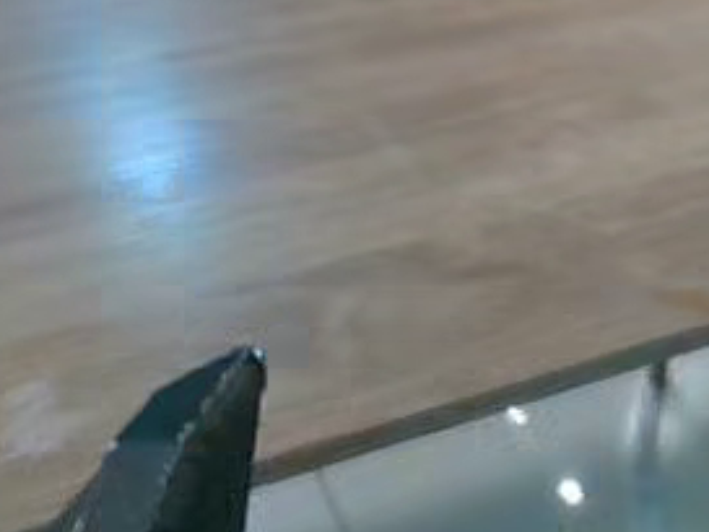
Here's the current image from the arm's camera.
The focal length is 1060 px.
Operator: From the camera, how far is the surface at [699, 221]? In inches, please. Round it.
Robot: It's roughly 12 in from the lens.
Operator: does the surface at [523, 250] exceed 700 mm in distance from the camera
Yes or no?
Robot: No
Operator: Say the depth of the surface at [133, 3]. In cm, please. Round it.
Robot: It's about 51 cm away.
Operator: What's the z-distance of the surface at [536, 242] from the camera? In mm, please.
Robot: Its depth is about 314 mm.
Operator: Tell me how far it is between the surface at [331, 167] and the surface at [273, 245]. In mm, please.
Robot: Around 49 mm, point to point.
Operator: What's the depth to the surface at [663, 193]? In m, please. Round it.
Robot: I'd estimate 0.33 m.
